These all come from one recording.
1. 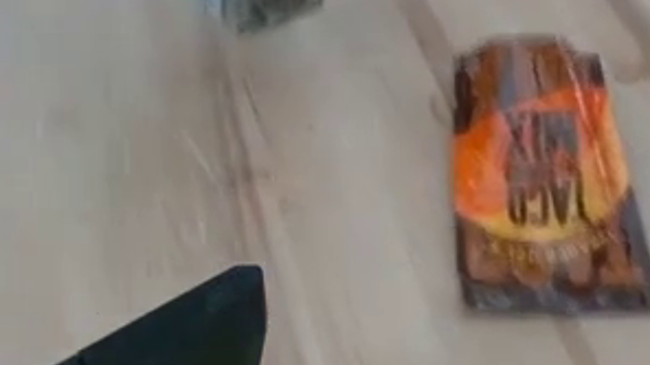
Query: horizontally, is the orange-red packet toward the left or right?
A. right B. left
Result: A. right
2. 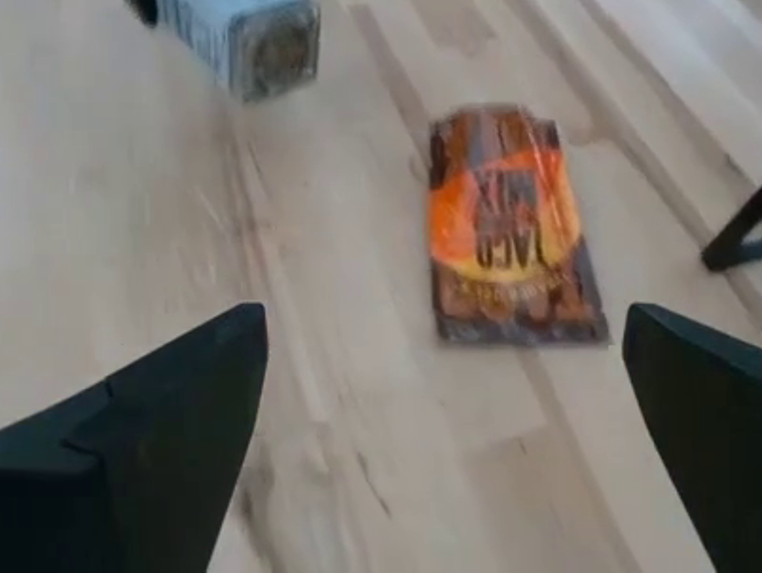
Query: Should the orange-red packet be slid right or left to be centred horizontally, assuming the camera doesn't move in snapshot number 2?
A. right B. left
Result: B. left
